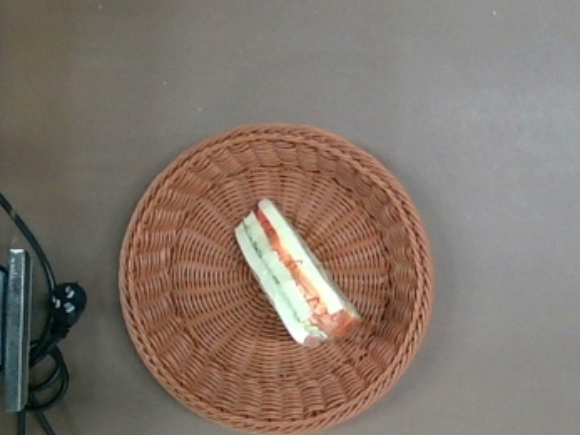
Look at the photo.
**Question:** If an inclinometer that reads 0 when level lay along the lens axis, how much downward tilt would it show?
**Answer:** roughly 85 degrees

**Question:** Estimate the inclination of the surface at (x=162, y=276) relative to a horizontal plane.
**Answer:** roughly 46 degrees

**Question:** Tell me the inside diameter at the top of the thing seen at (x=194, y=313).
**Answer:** roughly 27.3 centimeters

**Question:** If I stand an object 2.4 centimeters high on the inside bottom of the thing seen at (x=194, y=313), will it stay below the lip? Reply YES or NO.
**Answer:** YES

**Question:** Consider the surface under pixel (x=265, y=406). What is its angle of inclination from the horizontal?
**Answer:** roughly 49 degrees

